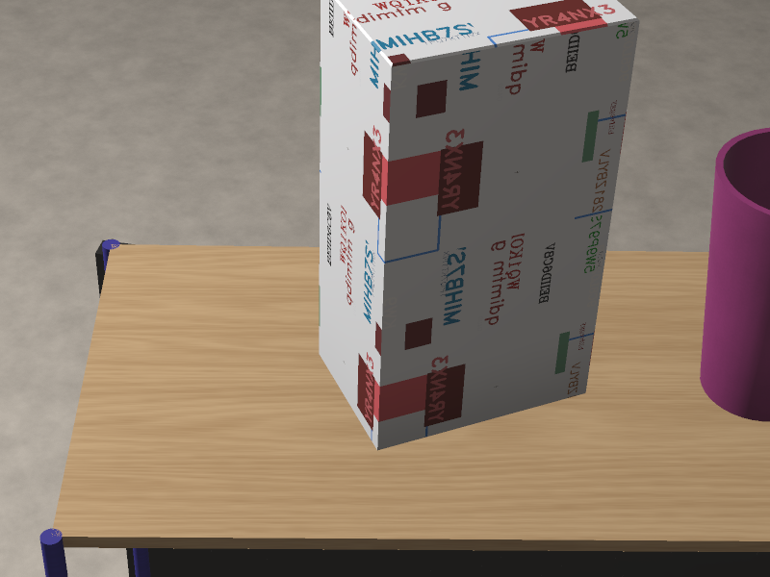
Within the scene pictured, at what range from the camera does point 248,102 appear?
3.02 metres

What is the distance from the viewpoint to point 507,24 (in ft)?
1.79

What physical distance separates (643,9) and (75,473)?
292.6 centimetres

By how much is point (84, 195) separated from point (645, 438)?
221.4cm

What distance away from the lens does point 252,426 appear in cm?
64.1

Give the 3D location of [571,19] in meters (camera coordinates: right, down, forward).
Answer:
(0.066, -0.096, 0.551)

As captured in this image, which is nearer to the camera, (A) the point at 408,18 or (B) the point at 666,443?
(A) the point at 408,18

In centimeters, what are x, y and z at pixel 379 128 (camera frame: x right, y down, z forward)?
(-0.2, -5.6, 54.6)

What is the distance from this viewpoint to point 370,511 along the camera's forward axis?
0.60m

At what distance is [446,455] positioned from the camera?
2.071ft

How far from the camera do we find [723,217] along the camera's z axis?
606 millimetres

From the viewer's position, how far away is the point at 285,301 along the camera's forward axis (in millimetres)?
708

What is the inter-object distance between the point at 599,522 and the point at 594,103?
0.535 feet

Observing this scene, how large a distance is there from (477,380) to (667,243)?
2108 mm

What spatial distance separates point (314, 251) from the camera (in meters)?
0.74

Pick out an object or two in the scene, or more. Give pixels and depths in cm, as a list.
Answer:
- box (465,202): 57.1 cm

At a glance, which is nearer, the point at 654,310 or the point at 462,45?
the point at 462,45

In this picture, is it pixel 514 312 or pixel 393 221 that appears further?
pixel 514 312
